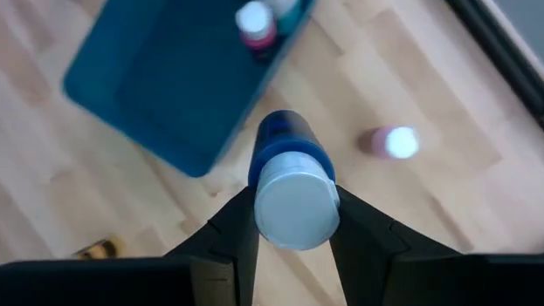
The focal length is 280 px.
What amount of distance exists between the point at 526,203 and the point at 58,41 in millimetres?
606

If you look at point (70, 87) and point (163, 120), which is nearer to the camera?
point (70, 87)

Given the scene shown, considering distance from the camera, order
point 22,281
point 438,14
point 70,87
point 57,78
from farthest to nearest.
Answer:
point 57,78, point 438,14, point 70,87, point 22,281

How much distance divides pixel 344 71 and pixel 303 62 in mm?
50

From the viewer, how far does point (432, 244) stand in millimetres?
64

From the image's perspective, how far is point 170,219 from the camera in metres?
0.360

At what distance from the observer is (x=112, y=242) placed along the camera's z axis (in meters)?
0.353

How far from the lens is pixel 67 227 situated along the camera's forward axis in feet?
1.218

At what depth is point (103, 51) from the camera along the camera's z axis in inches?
12.44

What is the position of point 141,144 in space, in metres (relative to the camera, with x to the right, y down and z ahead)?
(-0.134, -0.009, 0.289)

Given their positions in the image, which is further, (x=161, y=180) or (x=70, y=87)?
(x=161, y=180)

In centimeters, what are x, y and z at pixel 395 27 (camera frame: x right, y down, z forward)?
(14.4, -14.8, 33.0)

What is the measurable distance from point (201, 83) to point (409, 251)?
0.330m

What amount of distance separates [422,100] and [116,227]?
1.349 ft

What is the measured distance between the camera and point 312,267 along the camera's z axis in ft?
1.143

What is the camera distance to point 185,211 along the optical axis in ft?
1.175

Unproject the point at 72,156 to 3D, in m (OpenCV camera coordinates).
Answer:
(-0.260, 0.004, 0.367)

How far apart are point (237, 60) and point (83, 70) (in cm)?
17.0

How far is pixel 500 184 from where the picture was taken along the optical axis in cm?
32.7

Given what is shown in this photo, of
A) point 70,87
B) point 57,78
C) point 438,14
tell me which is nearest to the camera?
point 70,87

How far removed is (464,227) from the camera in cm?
33.2

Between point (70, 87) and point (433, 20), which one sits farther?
point (433, 20)

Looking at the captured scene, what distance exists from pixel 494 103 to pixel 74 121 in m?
0.516
